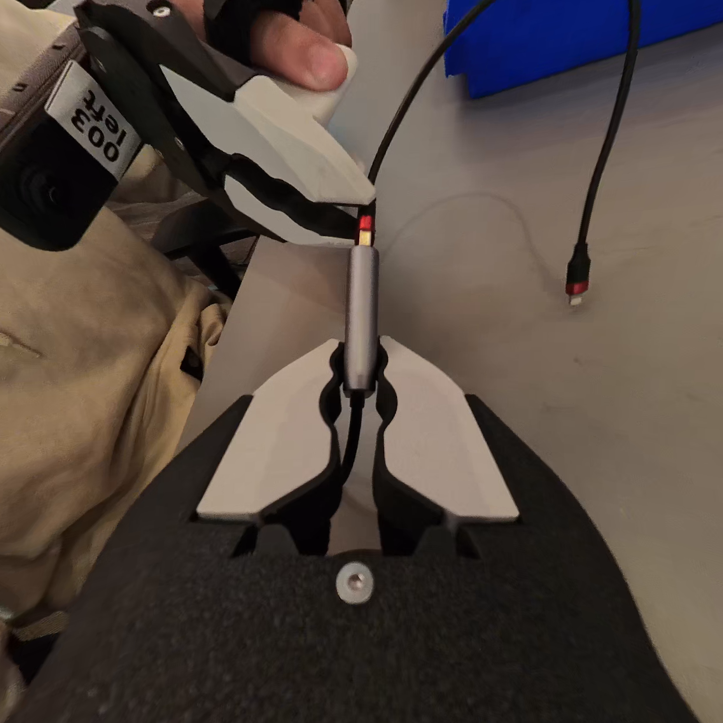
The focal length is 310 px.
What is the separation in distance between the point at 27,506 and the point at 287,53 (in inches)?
14.74

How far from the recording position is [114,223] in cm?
35.4

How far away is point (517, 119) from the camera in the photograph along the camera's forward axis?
27.0cm

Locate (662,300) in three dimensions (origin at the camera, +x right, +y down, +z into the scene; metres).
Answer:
(0.164, -0.033, 0.171)

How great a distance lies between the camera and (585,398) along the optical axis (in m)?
0.164

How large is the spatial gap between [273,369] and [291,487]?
18.4 cm

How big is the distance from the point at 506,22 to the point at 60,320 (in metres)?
0.445

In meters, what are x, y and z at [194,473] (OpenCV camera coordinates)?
(-0.037, 0.025, 0.070)

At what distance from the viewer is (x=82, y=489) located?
28.8 centimetres

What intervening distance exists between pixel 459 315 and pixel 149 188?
1.261ft

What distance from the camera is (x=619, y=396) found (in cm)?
15.9

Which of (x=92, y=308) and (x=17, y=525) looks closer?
(x=17, y=525)

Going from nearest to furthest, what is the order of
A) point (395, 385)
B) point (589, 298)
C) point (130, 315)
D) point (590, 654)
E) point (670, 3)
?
1. point (590, 654)
2. point (395, 385)
3. point (589, 298)
4. point (670, 3)
5. point (130, 315)

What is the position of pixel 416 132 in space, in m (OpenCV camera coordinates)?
(0.054, -0.222, 0.309)

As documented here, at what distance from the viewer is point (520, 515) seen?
0.205 feet

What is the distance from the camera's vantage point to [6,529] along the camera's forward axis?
0.253 m

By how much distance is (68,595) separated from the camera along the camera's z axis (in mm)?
302

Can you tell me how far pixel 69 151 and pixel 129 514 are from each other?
177 millimetres

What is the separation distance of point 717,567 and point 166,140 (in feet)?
1.008

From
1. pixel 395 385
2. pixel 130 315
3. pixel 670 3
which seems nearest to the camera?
pixel 395 385

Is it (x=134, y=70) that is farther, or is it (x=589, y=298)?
(x=589, y=298)

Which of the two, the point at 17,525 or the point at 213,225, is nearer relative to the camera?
the point at 17,525

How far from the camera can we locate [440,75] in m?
0.339
